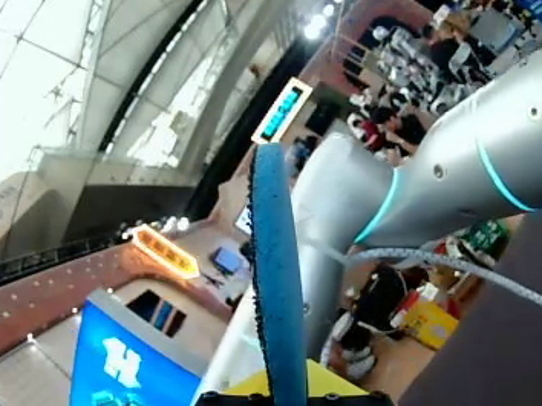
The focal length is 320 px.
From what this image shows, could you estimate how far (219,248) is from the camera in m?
6.015

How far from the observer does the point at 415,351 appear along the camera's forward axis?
2.004m

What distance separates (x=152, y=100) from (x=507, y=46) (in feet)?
17.346

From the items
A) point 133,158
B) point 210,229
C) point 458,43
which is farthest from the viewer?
point 210,229

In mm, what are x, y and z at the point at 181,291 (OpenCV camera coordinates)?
(-1375, 1312, 4635)

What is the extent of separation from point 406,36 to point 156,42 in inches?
149.22

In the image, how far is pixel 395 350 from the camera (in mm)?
2269

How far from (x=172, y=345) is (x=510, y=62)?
4384 millimetres

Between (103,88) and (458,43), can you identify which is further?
(103,88)

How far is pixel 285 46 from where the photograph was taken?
6.148 meters

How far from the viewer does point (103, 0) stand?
10.519 feet

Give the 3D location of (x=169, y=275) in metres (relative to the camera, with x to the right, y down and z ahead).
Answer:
(-1.596, 1.081, 4.759)

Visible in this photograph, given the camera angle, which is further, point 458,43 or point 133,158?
point 133,158

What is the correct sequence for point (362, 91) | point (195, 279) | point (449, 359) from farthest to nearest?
point (362, 91)
point (195, 279)
point (449, 359)

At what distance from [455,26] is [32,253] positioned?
7.258 m

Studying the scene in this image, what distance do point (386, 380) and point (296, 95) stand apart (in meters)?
5.547

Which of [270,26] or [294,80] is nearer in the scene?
[270,26]

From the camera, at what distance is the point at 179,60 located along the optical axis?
204.10 inches

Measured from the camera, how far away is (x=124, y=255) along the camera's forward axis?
4568 mm

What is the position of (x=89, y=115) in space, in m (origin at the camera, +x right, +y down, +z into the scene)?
(-2.703, -1.368, 4.164)

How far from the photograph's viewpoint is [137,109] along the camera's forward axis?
4.956 meters

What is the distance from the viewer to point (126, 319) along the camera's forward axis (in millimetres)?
1105

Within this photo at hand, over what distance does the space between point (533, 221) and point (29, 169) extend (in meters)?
4.878
